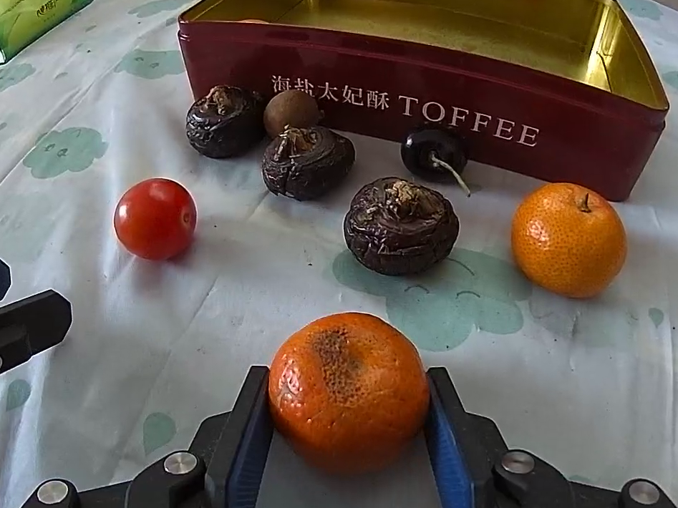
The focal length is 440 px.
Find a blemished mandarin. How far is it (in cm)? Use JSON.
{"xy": [347, 389], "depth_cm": 9.6}
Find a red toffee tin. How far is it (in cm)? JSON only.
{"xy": [492, 117], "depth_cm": 16.9}
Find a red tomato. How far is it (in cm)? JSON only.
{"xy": [154, 217], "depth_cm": 14.3}
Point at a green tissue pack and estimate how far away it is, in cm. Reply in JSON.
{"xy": [27, 6], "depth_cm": 30.1}
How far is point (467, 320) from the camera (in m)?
0.14
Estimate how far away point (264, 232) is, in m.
0.17
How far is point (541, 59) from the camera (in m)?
0.25
